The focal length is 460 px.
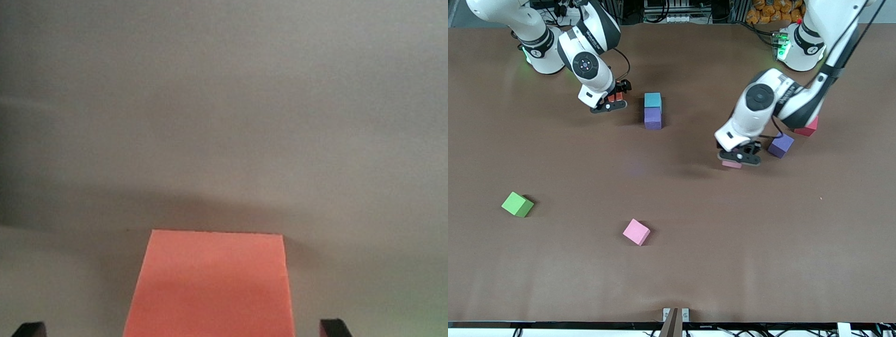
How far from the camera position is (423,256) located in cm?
20.7

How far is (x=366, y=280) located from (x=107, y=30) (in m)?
0.156

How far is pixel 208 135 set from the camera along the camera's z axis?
0.183m

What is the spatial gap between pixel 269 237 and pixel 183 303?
54mm

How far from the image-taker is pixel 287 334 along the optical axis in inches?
6.14

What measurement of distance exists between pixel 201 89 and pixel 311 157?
0.169 feet

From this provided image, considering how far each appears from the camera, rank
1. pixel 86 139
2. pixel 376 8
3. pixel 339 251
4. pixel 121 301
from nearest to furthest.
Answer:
pixel 376 8 < pixel 86 139 < pixel 339 251 < pixel 121 301

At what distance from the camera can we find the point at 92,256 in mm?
215

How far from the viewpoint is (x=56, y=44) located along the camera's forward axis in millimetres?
168

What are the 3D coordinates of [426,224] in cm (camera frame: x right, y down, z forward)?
(8.6, 2.4, 19.8)

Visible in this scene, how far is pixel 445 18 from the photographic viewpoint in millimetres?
158

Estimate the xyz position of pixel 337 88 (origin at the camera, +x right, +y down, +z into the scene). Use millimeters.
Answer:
(42, -30, 171)

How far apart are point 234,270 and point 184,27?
0.309ft

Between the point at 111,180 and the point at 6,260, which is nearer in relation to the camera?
the point at 111,180

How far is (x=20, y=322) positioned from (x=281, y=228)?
5.74 inches

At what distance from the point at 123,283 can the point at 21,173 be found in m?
0.071

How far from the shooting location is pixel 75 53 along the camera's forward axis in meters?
0.169

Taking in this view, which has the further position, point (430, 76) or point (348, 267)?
point (348, 267)

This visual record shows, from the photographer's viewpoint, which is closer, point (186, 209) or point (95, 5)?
point (95, 5)

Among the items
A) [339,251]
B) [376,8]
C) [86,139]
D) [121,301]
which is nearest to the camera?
[376,8]

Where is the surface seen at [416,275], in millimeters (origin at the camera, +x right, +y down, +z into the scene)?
(87, 49, 212)

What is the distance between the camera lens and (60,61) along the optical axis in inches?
6.74

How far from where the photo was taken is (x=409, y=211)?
0.195m
